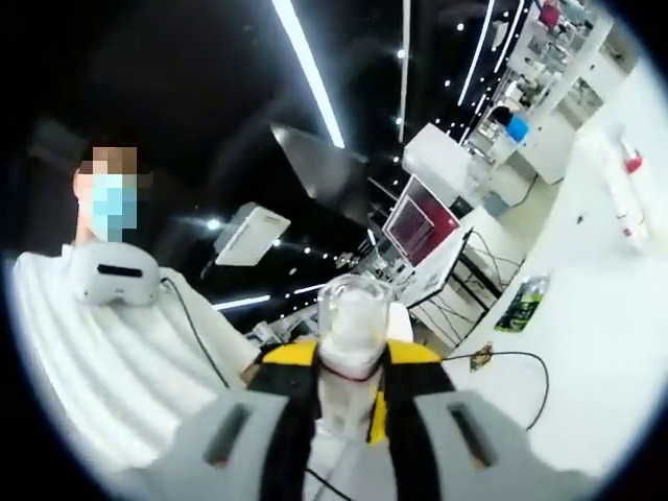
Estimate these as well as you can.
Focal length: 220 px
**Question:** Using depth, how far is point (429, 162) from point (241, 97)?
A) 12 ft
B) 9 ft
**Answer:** A) 12 ft

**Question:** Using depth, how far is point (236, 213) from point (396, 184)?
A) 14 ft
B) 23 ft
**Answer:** A) 14 ft

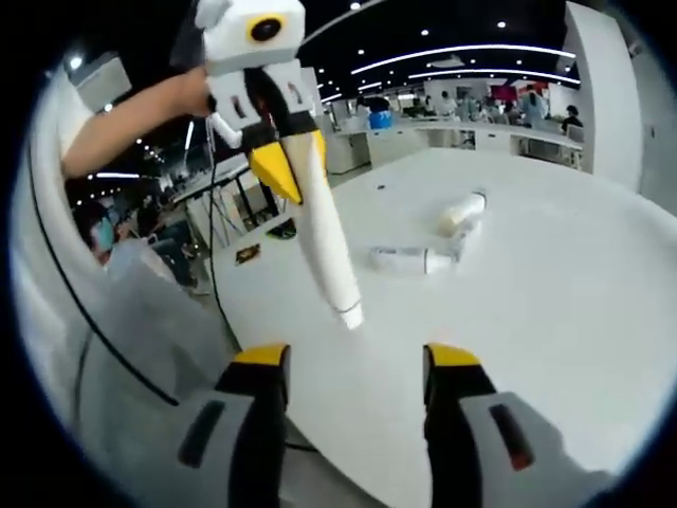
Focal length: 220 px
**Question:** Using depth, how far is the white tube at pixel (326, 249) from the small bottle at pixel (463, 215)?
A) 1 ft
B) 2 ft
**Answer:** A) 1 ft

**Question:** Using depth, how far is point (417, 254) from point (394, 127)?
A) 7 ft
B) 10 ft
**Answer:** B) 10 ft

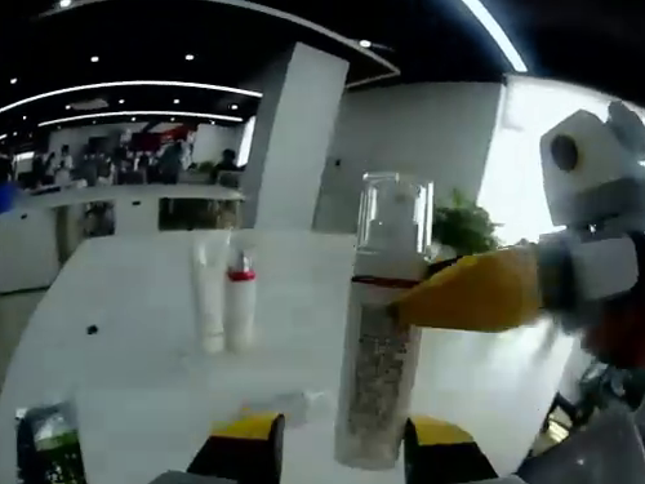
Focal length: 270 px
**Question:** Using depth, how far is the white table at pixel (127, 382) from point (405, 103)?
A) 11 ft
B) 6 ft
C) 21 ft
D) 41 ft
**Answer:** A) 11 ft

